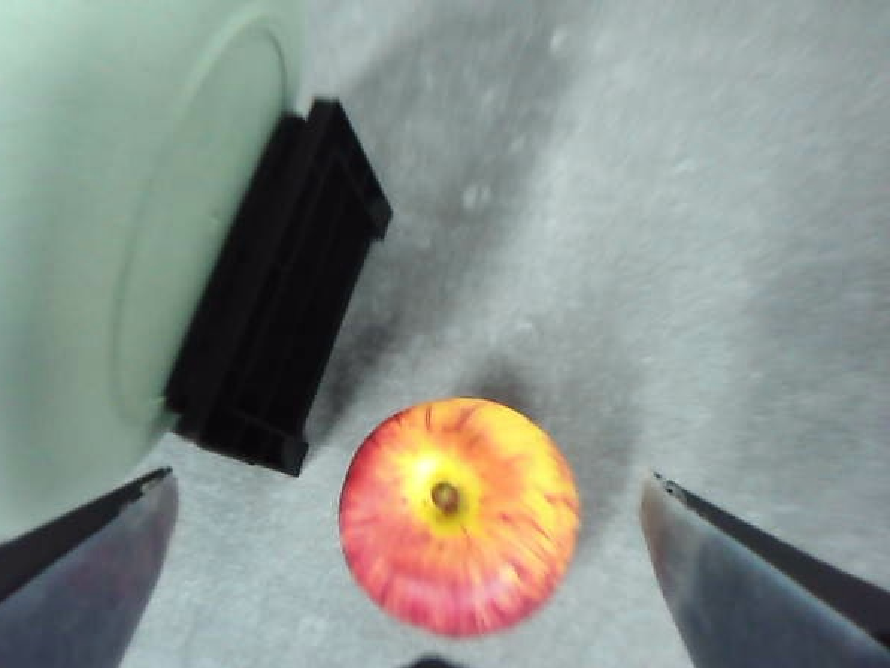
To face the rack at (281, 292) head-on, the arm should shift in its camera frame up.
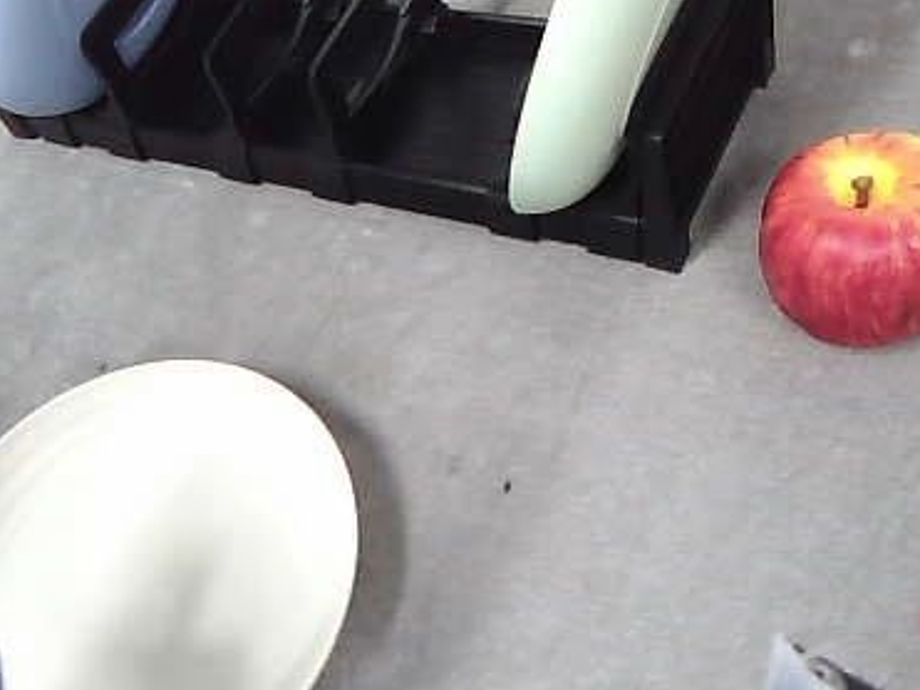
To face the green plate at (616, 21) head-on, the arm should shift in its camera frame up.
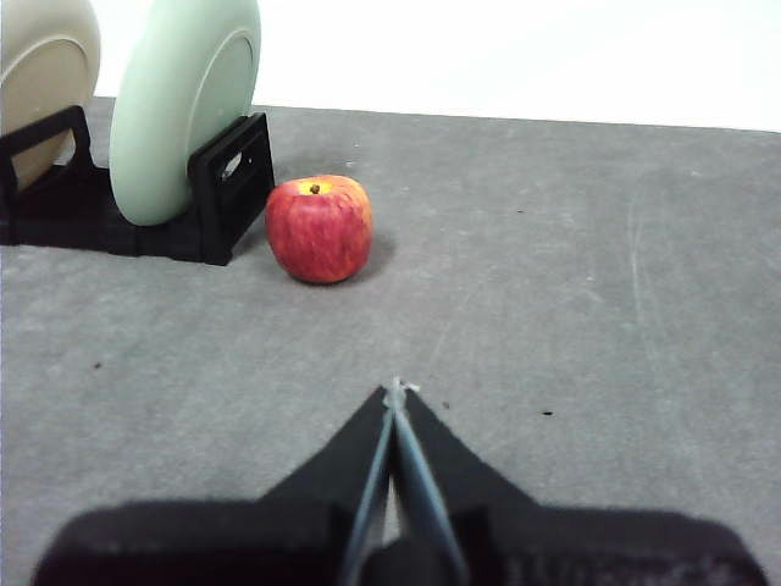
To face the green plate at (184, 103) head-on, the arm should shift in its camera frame up.
